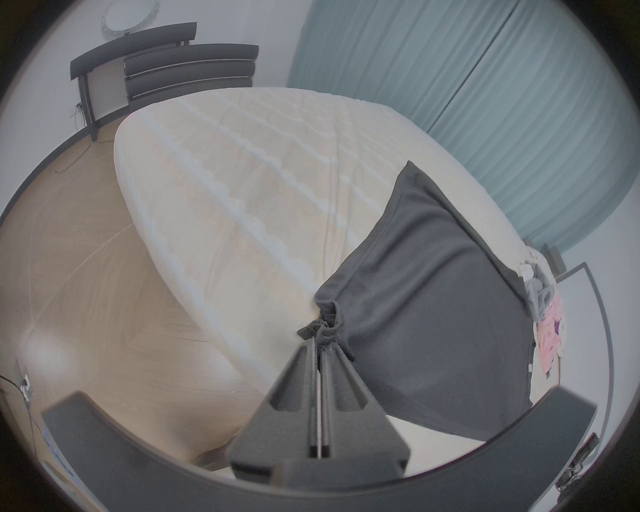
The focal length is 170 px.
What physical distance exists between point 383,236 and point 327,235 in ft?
0.232

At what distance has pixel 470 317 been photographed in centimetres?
17.2

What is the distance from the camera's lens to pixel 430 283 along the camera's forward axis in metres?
0.174

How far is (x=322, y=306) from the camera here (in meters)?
0.131

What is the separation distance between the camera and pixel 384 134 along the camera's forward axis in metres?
0.428

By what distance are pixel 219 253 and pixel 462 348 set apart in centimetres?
26.4

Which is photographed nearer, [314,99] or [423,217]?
[423,217]

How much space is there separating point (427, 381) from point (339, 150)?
33.2cm

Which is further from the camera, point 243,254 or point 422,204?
point 422,204

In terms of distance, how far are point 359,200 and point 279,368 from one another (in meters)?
0.202

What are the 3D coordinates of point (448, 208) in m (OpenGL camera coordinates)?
(0.259, 0.095, -0.289)

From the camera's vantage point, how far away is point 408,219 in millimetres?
223

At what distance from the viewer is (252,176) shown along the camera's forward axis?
0.173m

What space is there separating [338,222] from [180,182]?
0.175 m

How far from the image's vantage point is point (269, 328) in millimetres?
118

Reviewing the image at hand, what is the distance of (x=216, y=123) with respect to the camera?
8.01 inches

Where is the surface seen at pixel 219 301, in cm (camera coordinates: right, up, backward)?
(-7.5, -3.4, -11.7)

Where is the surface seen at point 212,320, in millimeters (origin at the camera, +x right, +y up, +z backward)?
(-81, -49, -114)

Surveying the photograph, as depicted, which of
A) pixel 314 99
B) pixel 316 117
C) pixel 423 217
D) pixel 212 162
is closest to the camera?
pixel 212 162

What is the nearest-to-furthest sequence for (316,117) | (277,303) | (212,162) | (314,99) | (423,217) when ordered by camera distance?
1. (277,303)
2. (212,162)
3. (423,217)
4. (316,117)
5. (314,99)

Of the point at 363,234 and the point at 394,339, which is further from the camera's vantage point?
the point at 363,234

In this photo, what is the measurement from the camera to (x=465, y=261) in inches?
8.68

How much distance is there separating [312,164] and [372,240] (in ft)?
0.429
